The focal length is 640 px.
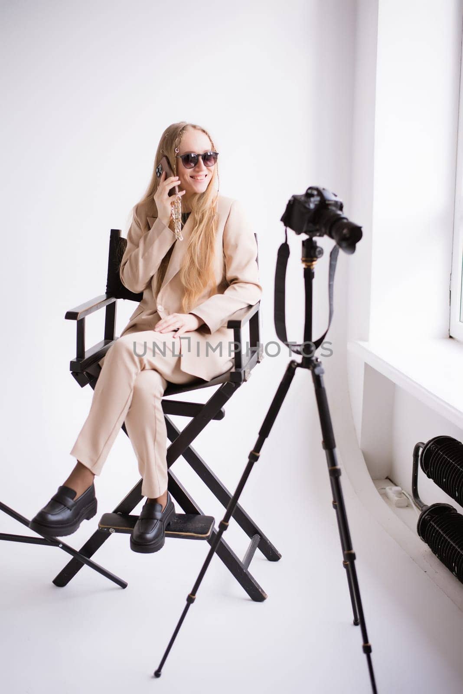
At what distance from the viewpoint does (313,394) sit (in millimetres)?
3250

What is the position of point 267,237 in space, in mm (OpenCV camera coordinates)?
(175, -534, 3133)

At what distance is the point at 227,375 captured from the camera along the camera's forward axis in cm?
213

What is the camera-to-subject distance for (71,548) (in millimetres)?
2146

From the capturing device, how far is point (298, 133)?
3.07 metres

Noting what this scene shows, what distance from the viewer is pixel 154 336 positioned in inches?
81.4

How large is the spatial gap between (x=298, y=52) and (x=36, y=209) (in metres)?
1.42

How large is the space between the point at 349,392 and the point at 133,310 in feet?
3.81

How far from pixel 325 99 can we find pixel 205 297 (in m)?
1.37

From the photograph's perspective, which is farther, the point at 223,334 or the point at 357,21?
the point at 357,21

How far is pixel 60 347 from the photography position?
306 centimetres

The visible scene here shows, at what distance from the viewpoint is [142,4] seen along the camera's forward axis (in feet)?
9.39

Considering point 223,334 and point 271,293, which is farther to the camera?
point 271,293

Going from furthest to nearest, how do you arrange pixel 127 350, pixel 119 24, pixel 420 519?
1. pixel 119 24
2. pixel 420 519
3. pixel 127 350

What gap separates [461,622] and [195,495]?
125 cm

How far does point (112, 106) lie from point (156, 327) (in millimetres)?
1334

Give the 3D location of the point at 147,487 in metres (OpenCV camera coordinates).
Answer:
(-0.26, 0.43, 1.97)

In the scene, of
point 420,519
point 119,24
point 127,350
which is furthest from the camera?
point 119,24

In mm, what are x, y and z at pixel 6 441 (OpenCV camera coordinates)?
(-1066, 449, 3039)

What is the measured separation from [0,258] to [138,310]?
3.09 ft

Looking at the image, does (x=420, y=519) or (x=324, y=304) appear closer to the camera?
(x=420, y=519)

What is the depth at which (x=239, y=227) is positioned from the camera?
7.47ft

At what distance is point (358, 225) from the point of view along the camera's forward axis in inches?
55.7
